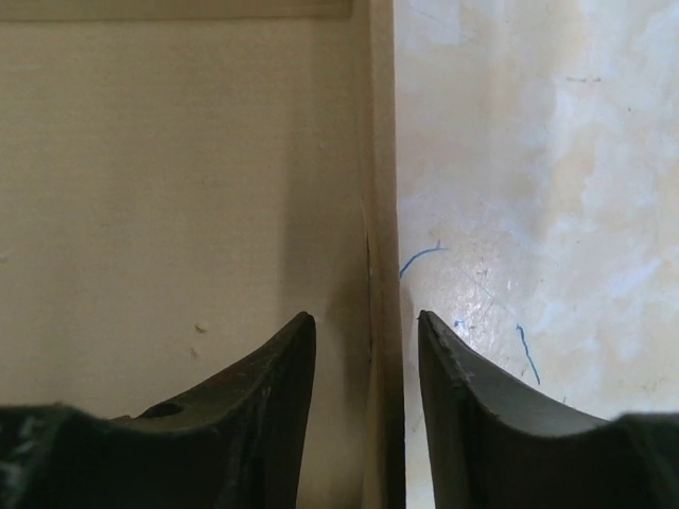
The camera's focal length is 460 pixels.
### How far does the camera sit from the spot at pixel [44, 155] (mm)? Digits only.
164

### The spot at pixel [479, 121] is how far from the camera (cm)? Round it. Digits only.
16

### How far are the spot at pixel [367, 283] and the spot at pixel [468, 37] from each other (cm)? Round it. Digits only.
9

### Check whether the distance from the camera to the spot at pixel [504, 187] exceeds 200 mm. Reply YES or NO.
NO

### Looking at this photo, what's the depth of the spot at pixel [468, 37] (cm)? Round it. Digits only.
15

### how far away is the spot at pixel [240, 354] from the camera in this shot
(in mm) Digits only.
168

